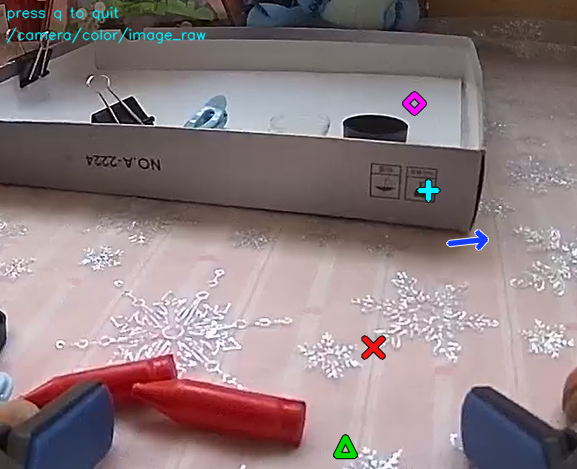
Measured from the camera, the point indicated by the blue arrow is 250 mm away.
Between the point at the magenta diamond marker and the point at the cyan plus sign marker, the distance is 160 mm.
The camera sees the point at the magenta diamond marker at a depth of 392 mm.
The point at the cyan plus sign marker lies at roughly 247 mm from the camera.
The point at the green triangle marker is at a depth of 162 mm.
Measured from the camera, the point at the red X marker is 196 mm away.
